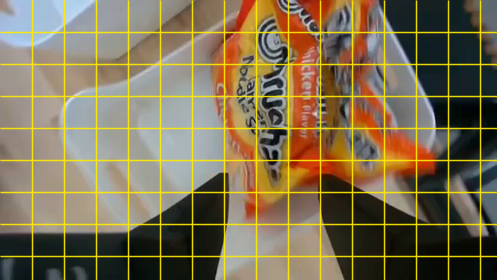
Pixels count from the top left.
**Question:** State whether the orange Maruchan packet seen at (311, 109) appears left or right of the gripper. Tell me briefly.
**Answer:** Pretty sure it's right.

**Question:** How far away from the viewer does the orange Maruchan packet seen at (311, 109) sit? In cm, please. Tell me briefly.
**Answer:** Close to 11.7 cm.

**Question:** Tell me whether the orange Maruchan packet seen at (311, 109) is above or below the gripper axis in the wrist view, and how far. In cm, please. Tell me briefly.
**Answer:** You need 2.9 cm up.

